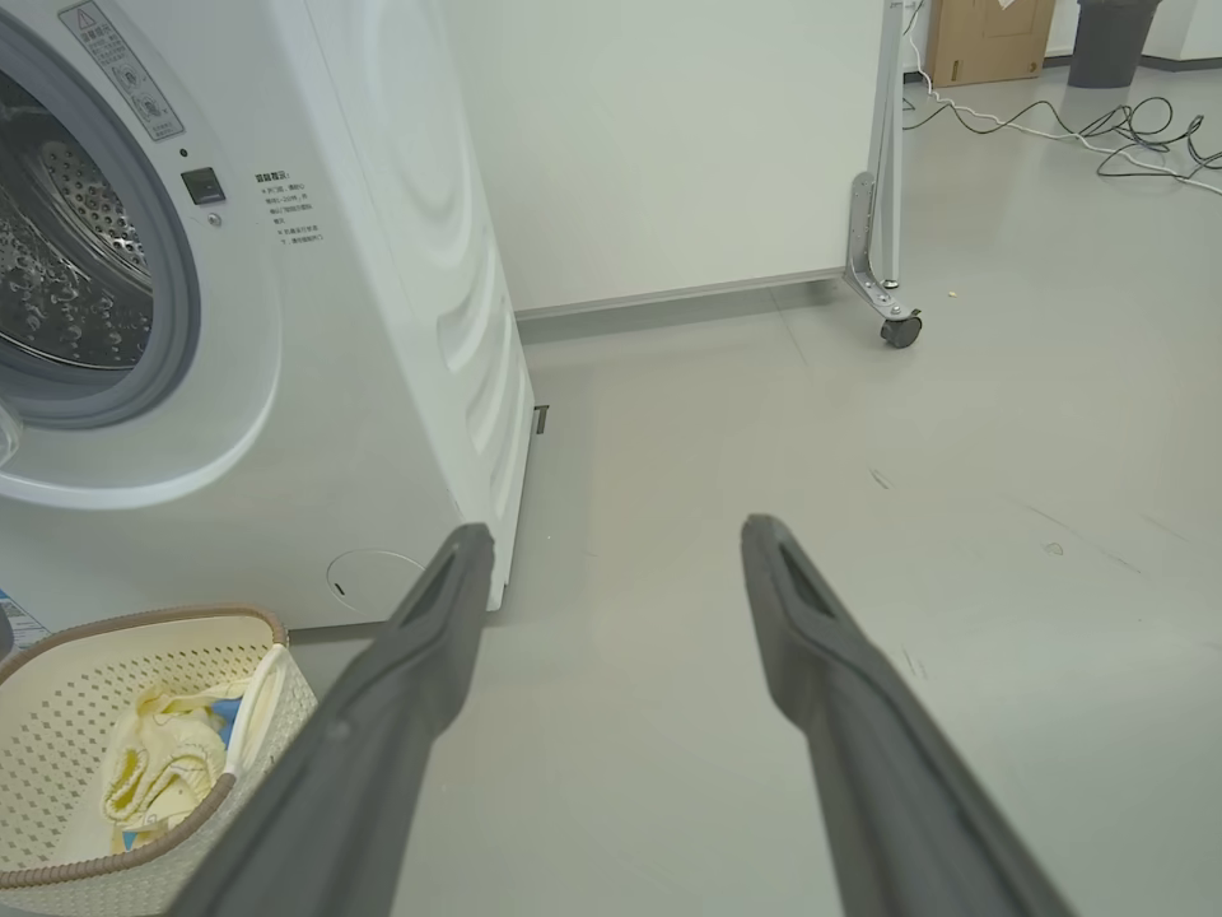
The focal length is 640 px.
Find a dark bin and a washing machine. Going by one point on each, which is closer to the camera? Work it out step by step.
Dark bin: pixel (1110, 46), depth ≈ 214.6 cm
Washing machine: pixel (148, 186), depth ≈ 40.4 cm
Depths: 40.4 < 214.6
Closer: washing machine
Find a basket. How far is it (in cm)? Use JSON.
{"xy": [7, 836], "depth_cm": 50.1}
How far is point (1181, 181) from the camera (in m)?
1.39
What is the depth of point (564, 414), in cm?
99.8
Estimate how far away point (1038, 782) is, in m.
0.49
